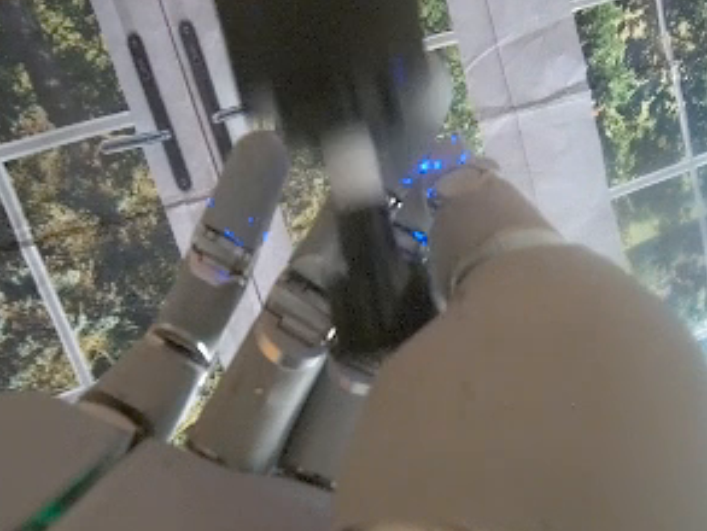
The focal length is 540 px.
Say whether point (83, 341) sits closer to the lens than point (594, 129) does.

Yes.

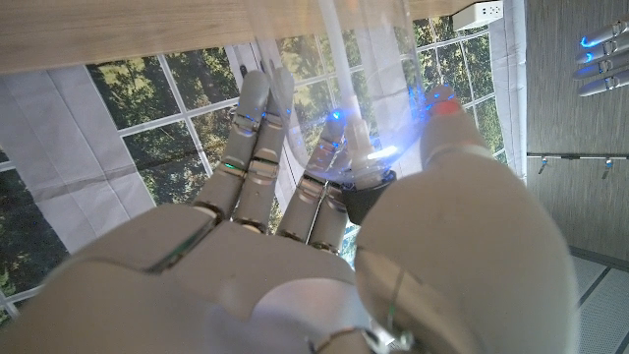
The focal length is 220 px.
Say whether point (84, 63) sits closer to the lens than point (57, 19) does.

No.

